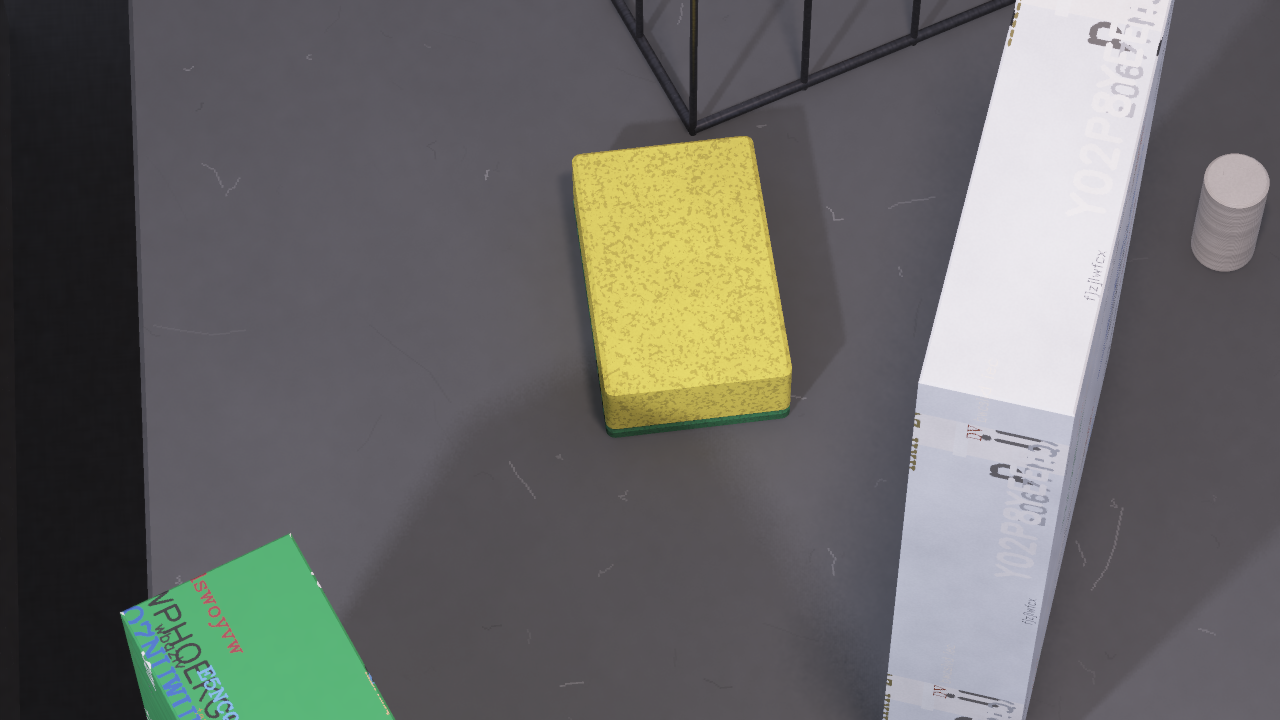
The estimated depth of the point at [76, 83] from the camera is 2.7 meters.
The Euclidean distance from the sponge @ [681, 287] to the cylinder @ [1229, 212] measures 0.2 meters.
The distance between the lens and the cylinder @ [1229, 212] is 1.6 meters.
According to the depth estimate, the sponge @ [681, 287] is 1.6 meters from the camera.
